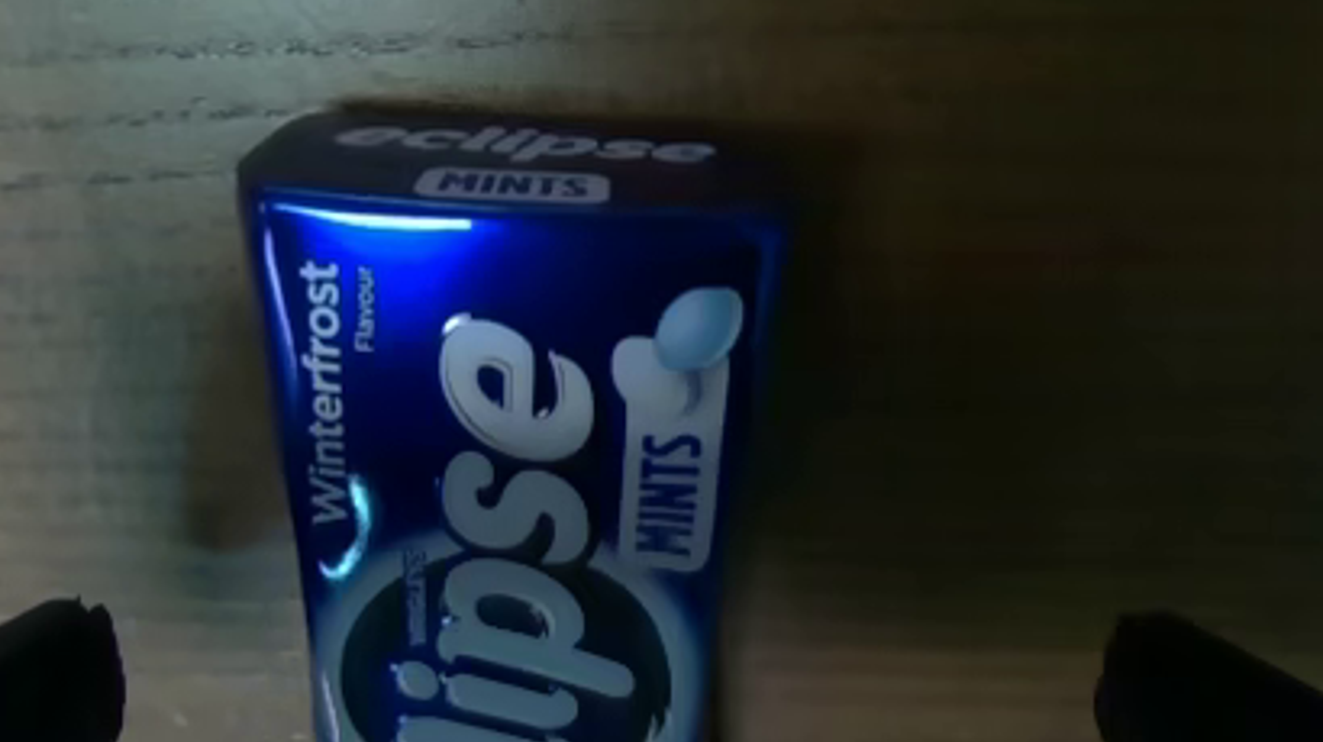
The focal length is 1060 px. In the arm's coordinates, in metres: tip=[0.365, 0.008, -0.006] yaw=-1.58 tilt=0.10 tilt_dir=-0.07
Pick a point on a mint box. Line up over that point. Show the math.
Mint box: pixel (514, 540)
Going straight down, the gripper lands at: (623, 611)
Error right in the picture ≈ -0.008 m
Error up in the picture ≈ 0.018 m
Picture right, in the arm's axes = (cos(yaw), sin(yaw)) = (cos(-1.58), sin(-1.58)) = (-0.009, -1.000)
Picture up, in the arm's axes = (-sin(yaw), cos(yaw)) = (1.000, -0.009)
Move = error right * picture right + error up * picture up = -0.008 * (-0.009, -1.000) + 0.018 * (1.000, -0.009) = (0.018, 0.008) m
Target = tip + move = (0.365, 0.008) + (0.018, 0.008) = (0.383, 0.016) m
Distance to move = sqrt(0.018^2 + 0.008^2) = 0.01970 m
Lined up before moving (within 0.02 m)? 0.01970 < 0.02, so yes
